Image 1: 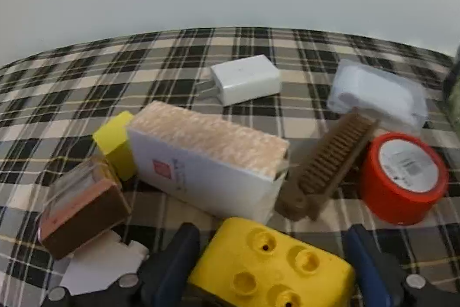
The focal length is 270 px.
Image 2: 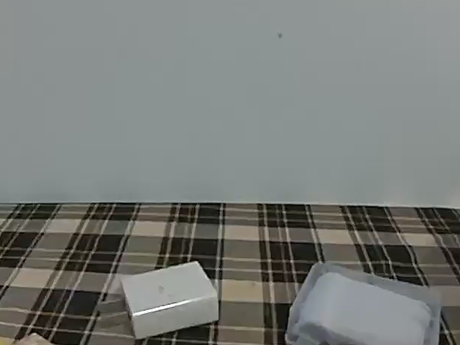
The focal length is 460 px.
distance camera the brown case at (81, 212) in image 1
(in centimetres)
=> Looks like 8.0 cm.
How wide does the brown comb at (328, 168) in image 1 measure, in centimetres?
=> roughly 2.5 cm
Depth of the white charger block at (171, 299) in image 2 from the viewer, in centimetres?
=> Maybe 24.1 cm.
